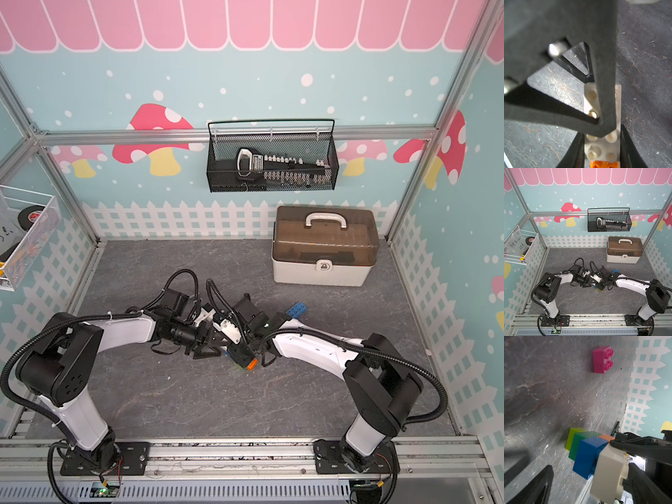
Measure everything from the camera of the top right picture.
**What's the camera depth reading for the white brick at [602, 151]? Round it.**
Roughly 8 cm

